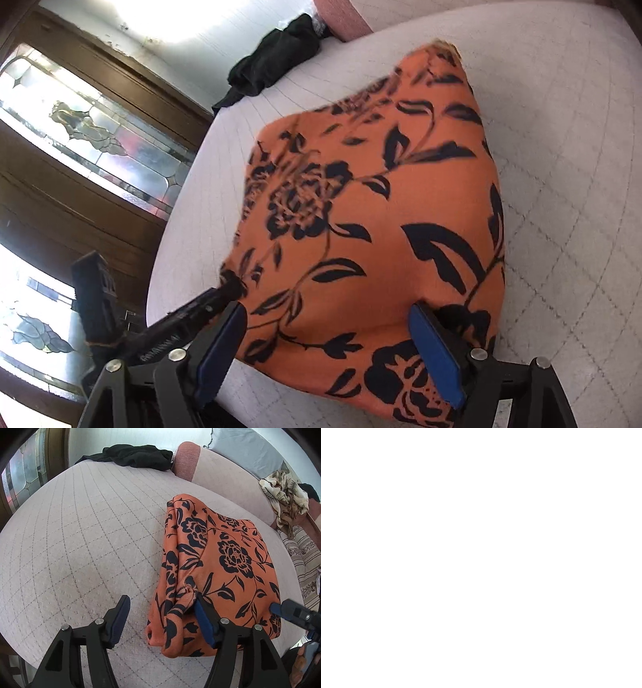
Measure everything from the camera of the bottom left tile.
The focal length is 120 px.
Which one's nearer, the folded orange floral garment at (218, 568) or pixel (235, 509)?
That's the folded orange floral garment at (218, 568).
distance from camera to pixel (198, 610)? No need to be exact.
It's 9 cm away.
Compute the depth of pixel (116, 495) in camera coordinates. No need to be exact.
Roughly 25 cm.
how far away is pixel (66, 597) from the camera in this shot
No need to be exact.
I'd say 12 cm.
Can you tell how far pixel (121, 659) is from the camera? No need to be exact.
It's roughly 10 cm from the lens.
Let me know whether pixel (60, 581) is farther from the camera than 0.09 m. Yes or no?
yes
